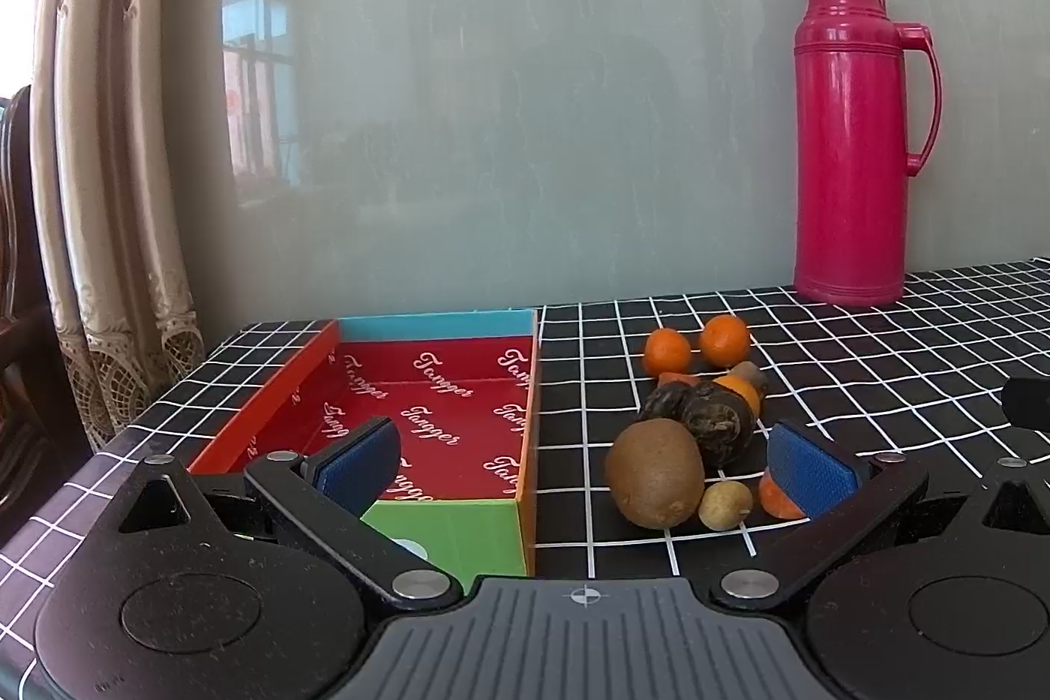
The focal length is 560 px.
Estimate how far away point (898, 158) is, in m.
0.525
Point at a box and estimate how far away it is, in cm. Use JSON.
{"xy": [455, 380], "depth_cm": 44.4}
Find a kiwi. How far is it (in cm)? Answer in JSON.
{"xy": [655, 465], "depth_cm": 25.9}
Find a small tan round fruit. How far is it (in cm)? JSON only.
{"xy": [726, 503], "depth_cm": 25.5}
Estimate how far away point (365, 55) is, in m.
0.582
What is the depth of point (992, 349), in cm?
41.7
